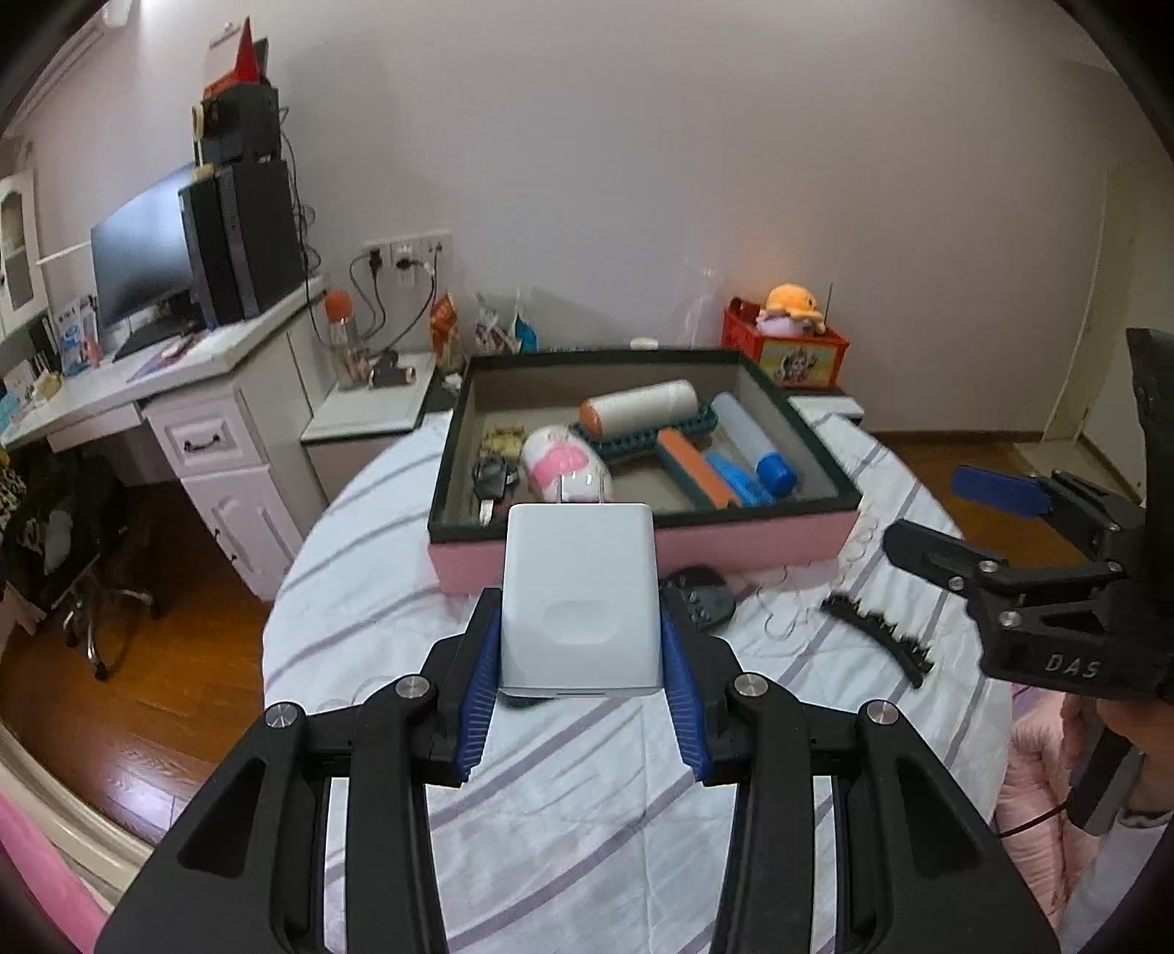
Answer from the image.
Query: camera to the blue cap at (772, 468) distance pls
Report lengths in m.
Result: 0.332 metres.
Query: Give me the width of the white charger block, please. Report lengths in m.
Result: 0.036 metres.
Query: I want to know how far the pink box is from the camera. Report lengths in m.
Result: 0.430 metres.
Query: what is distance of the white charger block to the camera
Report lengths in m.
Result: 0.100 metres.
